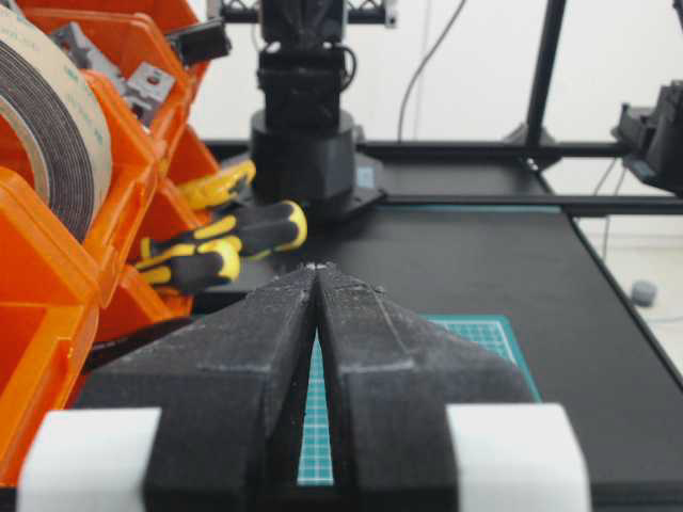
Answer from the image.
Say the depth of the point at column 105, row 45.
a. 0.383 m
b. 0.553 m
a
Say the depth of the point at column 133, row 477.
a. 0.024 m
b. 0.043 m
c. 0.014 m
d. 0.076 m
d
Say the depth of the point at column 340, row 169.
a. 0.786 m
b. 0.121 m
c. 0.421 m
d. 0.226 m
a
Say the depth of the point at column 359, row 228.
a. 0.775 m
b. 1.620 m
a
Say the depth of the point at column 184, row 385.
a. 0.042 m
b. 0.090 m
b
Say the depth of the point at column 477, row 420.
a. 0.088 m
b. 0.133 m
a
